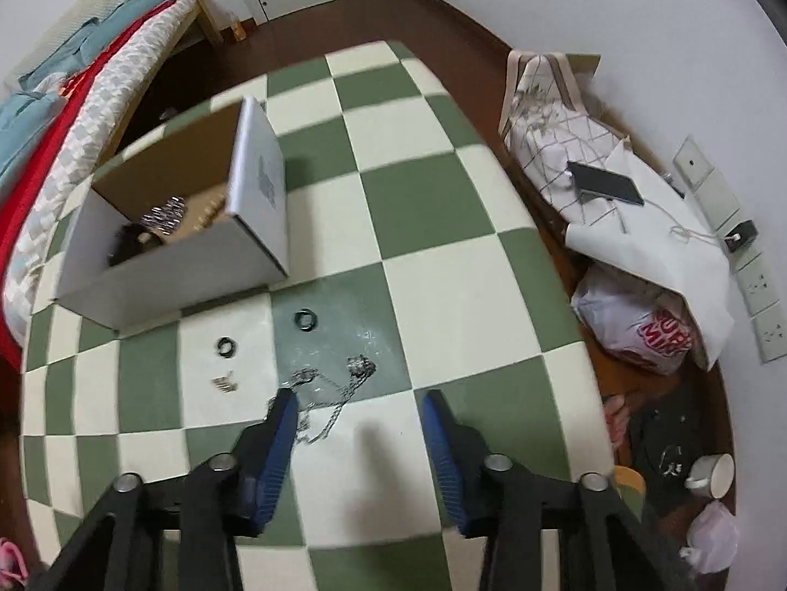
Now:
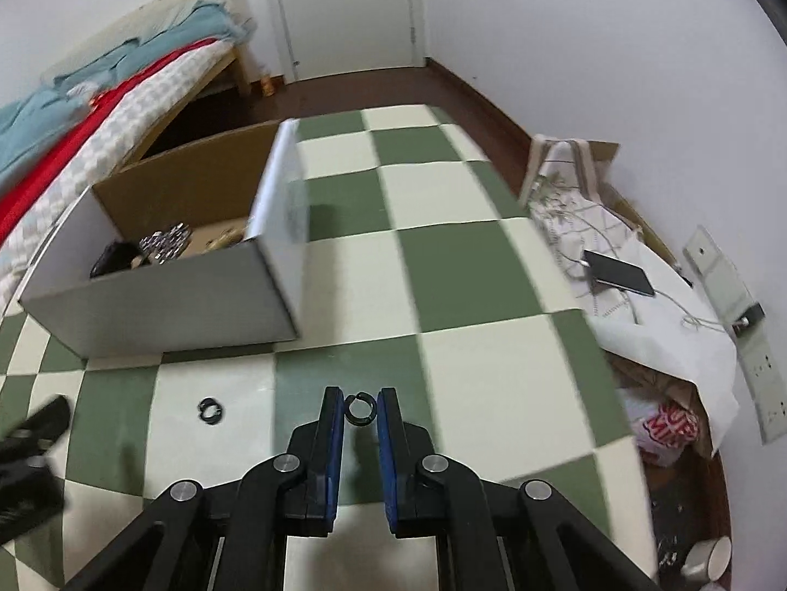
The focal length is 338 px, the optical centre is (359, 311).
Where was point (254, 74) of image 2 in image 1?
[223, 22]
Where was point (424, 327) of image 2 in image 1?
[386, 255]
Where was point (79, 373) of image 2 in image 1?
[115, 343]
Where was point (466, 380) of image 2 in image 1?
[424, 297]
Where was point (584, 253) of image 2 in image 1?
[568, 164]
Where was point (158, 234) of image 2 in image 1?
[157, 210]
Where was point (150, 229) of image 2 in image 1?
[151, 207]
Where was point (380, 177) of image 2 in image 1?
[345, 123]
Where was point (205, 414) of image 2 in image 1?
[222, 351]
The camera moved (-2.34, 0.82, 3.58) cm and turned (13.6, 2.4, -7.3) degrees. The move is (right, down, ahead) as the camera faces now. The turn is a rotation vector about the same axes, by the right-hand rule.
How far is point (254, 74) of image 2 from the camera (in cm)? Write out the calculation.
Match in image 1: (223, 22)
Lens distortion: too large to triangulate
Depth ≈ 168.6 cm
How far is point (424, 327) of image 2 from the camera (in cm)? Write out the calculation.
Match in image 1: (386, 255)
Lens distortion: small
Without the rotation = (386, 255) rotated by (-13.6, -2.4, 7.3) degrees = (373, 339)
Shift in x = 373 - 424 = -51 px
Pixels from centre = 373 - 359 = 14 px
Depth = (focal length × move right - pixels from centre × move ahead) / shift = (338 × (-2.34) - 14 × 3.58) / (-51) = (-790.92 - 50.12) / (-51) = -841.04 / (-51) = 16.5 cm
